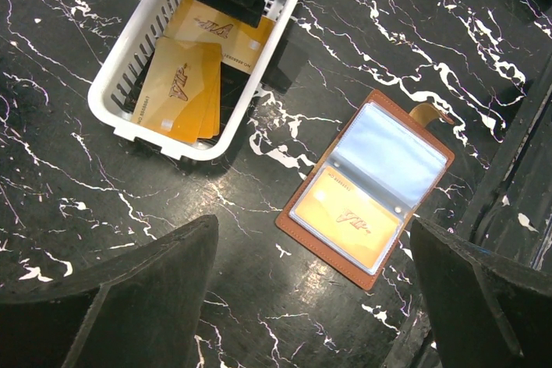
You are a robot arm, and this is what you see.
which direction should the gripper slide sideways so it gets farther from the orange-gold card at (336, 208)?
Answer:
Left.
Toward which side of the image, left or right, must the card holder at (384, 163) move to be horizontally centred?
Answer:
Left.
